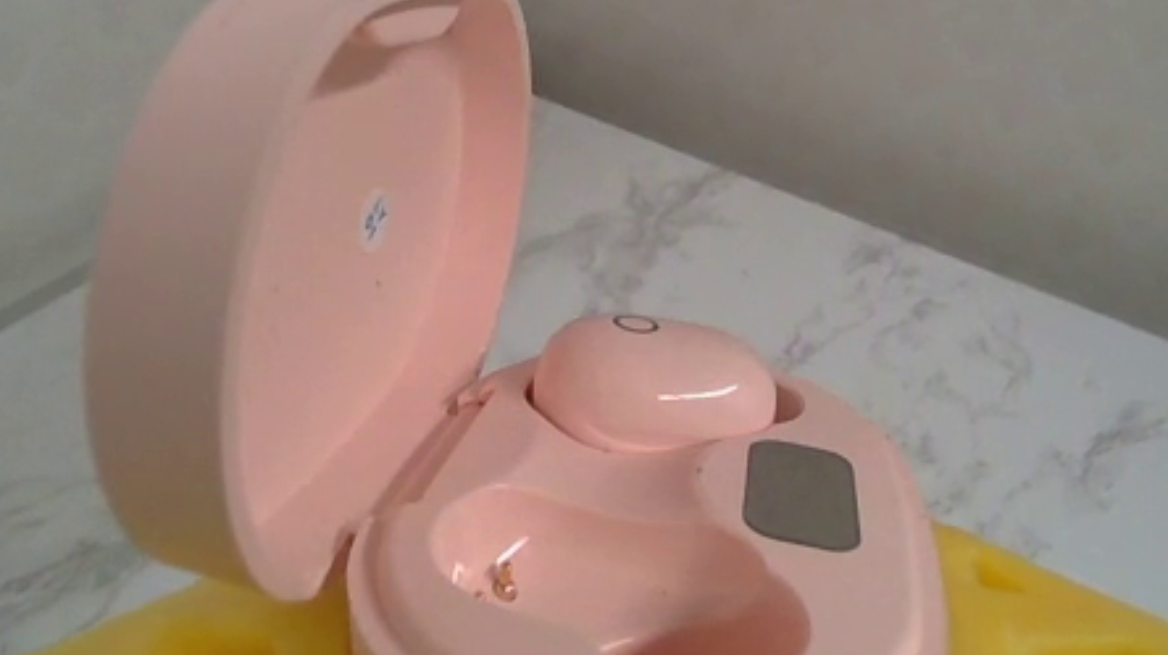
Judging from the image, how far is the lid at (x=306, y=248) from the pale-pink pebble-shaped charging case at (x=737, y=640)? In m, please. 0.038 m
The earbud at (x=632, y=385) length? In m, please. 0.022 m
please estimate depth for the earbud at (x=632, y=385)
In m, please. 0.091 m
